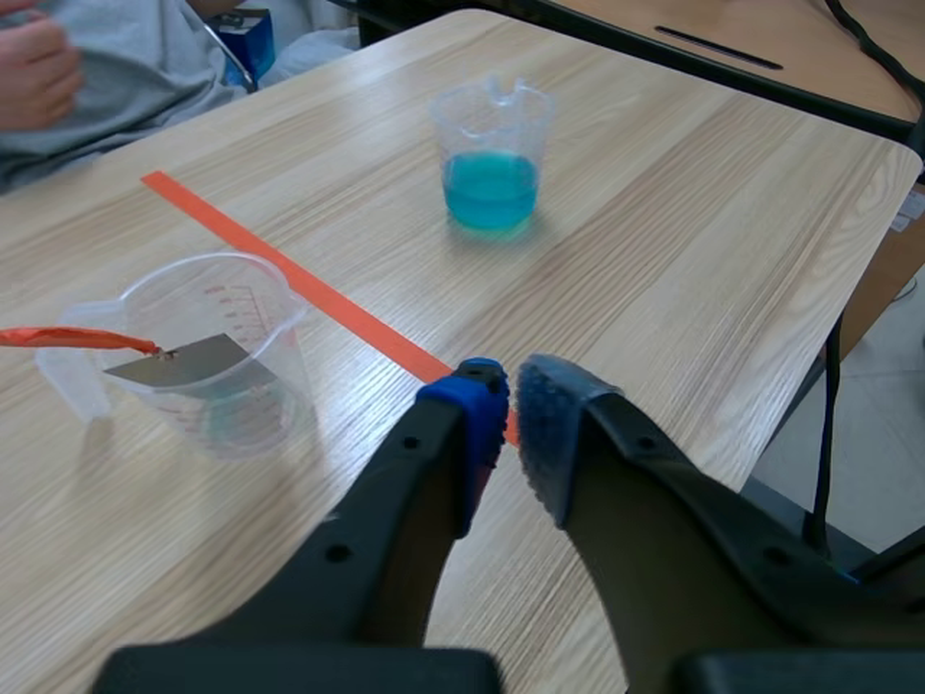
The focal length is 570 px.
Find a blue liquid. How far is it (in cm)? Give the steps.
Position in the image: (489, 187)
Edge pixels: (444, 190), (536, 190)
Apparent span = 536 - 444 = 92 px
Physical span ~ 7.3 cm
Depth = focal length * physical span / apparent span = 570 * 7.3 / 92 = 45.2 cm
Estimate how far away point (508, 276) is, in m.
0.43
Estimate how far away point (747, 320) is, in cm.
40.4
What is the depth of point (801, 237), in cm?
47.0
